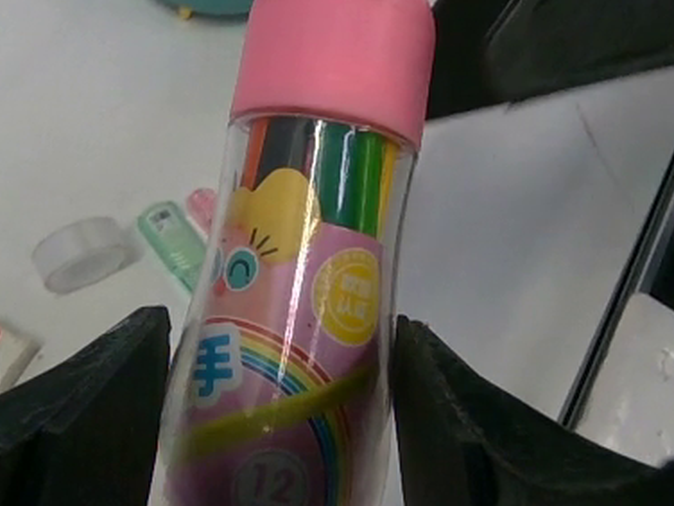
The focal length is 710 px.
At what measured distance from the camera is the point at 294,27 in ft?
0.45

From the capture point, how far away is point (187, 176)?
0.46 metres

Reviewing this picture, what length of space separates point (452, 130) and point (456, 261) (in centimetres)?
10.6

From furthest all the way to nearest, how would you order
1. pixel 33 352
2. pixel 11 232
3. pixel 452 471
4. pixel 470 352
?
pixel 470 352, pixel 11 232, pixel 33 352, pixel 452 471

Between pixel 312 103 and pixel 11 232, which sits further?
pixel 11 232

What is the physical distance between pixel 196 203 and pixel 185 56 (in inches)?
4.78

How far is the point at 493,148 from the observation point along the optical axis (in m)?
0.52

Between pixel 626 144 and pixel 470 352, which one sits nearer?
pixel 470 352

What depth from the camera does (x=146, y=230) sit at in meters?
0.43

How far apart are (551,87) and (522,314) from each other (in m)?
0.36

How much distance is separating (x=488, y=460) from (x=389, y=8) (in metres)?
0.09

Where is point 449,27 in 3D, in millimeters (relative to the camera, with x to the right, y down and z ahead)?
(35, -71, 225)

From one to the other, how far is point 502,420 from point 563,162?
1.559ft

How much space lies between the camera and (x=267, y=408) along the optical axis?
12.8 cm

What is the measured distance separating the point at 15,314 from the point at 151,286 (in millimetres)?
79

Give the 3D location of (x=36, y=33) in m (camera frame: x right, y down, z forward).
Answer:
(-0.208, -0.153, 0.478)

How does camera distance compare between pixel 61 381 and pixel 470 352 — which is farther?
pixel 470 352

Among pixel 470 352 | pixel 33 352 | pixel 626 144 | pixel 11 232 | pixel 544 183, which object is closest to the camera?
pixel 33 352

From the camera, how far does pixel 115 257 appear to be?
15.91 inches

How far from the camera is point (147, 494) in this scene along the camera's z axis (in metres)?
0.14

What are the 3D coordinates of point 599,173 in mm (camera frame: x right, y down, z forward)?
(197, -60, 536)

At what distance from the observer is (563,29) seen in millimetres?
129

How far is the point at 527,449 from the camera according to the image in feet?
0.26
